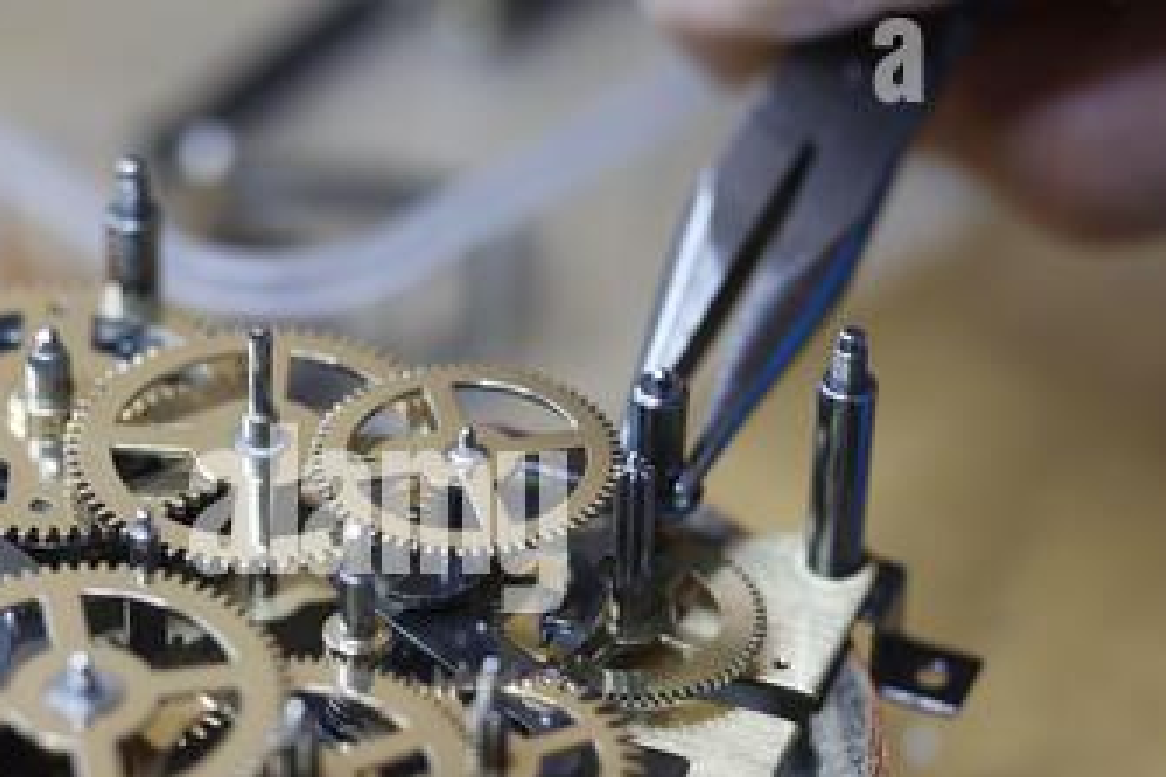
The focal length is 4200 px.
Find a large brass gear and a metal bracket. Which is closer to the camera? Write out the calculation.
Large brass gear: at (89, 708), depth ≈ 42.9 cm
Metal bracket: at (912, 656), depth ≈ 49.9 cm
Depths: 42.9 < 49.9
Closer to the camera: large brass gear
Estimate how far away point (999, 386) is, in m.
0.653
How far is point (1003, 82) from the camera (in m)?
0.600
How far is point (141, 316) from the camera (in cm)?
50.0
